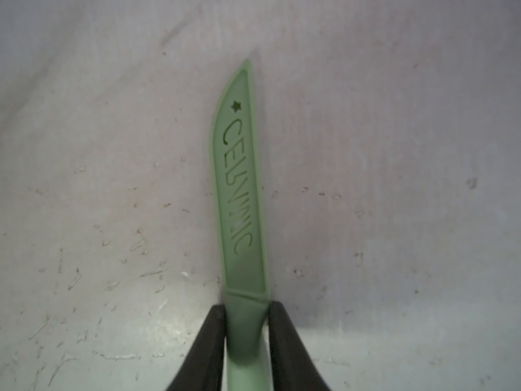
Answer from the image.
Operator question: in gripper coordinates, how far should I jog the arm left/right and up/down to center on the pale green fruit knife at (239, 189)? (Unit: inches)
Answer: 0.1in left, 1.9in up
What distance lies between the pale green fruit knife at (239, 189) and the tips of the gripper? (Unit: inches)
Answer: approximately 2.1in
